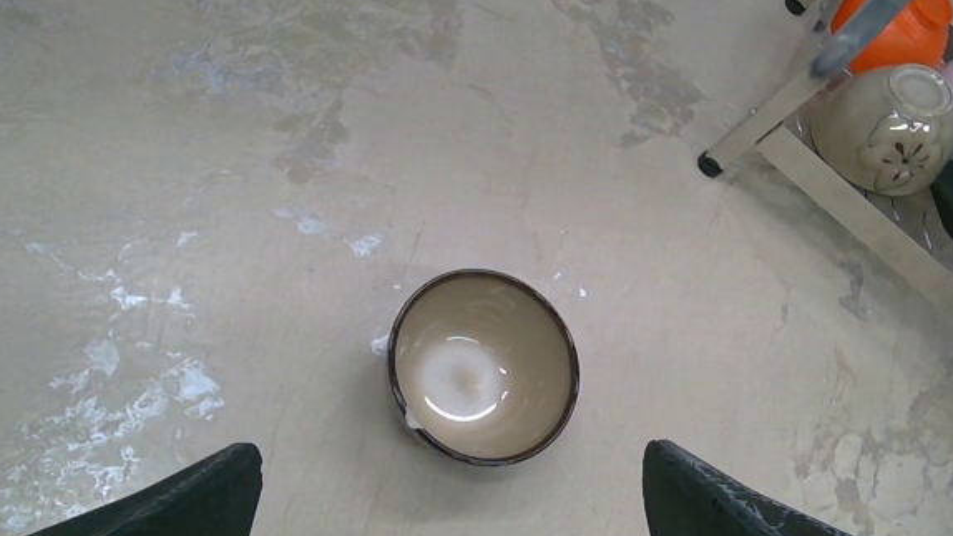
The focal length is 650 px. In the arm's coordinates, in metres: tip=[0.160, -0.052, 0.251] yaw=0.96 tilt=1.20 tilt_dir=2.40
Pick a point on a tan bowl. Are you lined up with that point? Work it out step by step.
Tan bowl: pixel (483, 357)
Going straight down, the gripper lands at: (328, 527)
Error right in the image ≈ 0.087 m
Error up in the image ≈ 0.105 m
Image right, in the arm's axes = (cos(yaw), sin(yaw)) = (cos(0.96), sin(0.96)) = (0.574, 0.819)
Image up, in the arm's axes = (-sin(yaw), cos(yaw)) = (-0.819, 0.574)
Move = error right × image right + error up × image up = 0.087 × (0.574, 0.819) + 0.105 × (-0.819, 0.574) = (-0.036, 0.132) m
Goal = tip + move = (0.160, -0.052) + (-0.036, 0.132) = (0.124, 0.080) m
Distance to move = √((-0.036)² + 0.132²) = 0.137 m
Lined up (within 0.02 m)? 0.137 ≥ 0.02, so no
